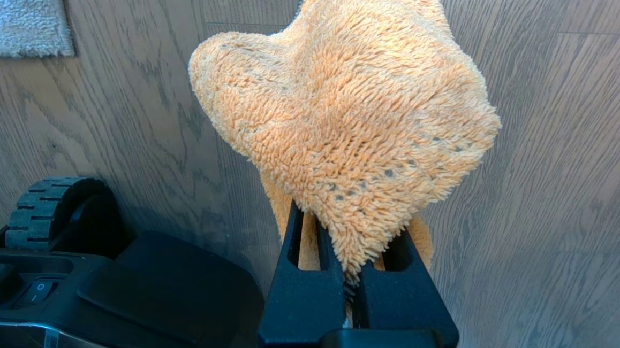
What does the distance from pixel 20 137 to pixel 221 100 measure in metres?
0.470

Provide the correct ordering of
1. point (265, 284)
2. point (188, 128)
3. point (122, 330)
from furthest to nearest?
point (265, 284), point (188, 128), point (122, 330)

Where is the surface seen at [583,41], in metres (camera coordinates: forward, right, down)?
(0.279, 0.225, -0.108)

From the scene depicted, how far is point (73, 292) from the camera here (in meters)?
0.311

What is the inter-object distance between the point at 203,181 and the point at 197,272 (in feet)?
0.388

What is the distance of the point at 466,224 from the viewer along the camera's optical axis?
0.375 meters

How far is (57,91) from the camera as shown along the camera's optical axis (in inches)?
15.60

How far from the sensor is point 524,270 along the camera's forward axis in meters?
0.393

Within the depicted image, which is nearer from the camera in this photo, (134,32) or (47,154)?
(134,32)

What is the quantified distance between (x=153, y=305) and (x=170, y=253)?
0.303 feet

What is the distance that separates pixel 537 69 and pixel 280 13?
0.769 feet

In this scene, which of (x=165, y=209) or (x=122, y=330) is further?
(x=165, y=209)

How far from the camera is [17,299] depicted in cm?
30.3

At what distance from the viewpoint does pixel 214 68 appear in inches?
4.52

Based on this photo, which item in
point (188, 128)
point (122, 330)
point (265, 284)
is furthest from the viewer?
point (265, 284)

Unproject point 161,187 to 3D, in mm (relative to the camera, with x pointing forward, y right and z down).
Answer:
(449, -193, 18)

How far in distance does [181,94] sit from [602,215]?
0.462m

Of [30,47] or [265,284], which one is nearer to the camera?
[30,47]

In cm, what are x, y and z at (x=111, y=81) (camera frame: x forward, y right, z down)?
(38.4, -22.2, -10.3)

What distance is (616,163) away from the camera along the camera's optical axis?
1.054 feet

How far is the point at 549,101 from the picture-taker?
0.304m

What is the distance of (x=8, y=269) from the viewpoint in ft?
1.015

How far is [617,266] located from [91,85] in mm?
621
